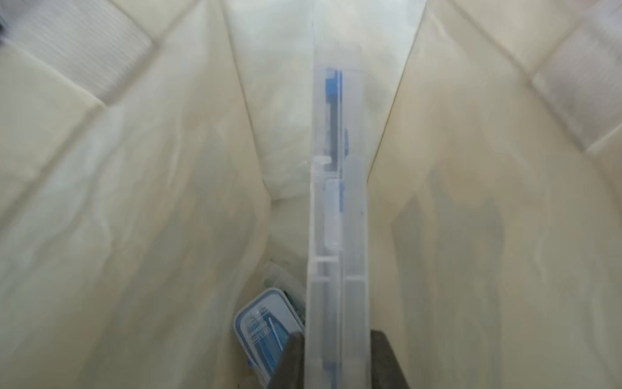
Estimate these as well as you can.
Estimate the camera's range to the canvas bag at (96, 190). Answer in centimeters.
It's 12.3 cm away.
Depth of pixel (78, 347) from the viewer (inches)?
It's roughly 5.1 in from the lens.
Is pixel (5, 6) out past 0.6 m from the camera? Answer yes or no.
no
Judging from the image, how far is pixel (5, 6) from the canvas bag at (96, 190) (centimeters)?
My estimate is 41.5 cm.
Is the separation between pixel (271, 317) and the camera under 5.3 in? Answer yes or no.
no
